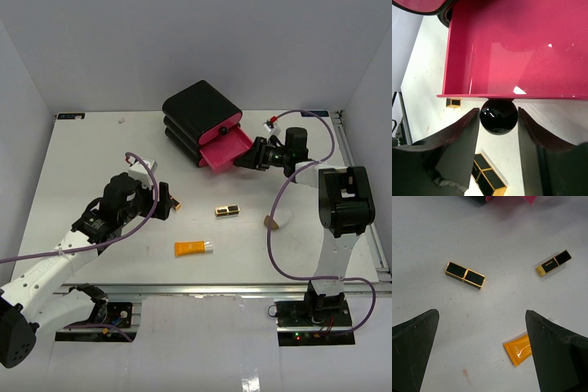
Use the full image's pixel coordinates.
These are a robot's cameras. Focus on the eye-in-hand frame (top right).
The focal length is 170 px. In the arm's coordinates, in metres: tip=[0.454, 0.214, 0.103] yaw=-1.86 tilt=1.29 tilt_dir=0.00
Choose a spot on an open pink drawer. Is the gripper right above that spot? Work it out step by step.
Open pink drawer: pixel (532, 42)
Where the gripper would land: (498, 112)
Error right in the picture ~ 0.031 m
Error up in the picture ~ 0.059 m
Picture right, in the arm's axes = (cos(yaw), sin(yaw)) = (cos(-1.86), sin(-1.86)) = (-0.285, -0.958)
Picture up, in the arm's axes = (-sin(yaw), cos(yaw)) = (0.958, -0.285)
Move = error right * picture right + error up * picture up = 0.031 * (-0.285, -0.958) + 0.059 * (0.958, -0.285) = (0.048, -0.047) m
Goal = tip + move = (0.454, 0.214) + (0.048, -0.047) = (0.502, 0.167) m
Length of the move = sqrt(0.048**2 + (-0.047)**2) = 0.067 m
Lined up (within 0.02 m)? 0.067 >= 0.02, so no
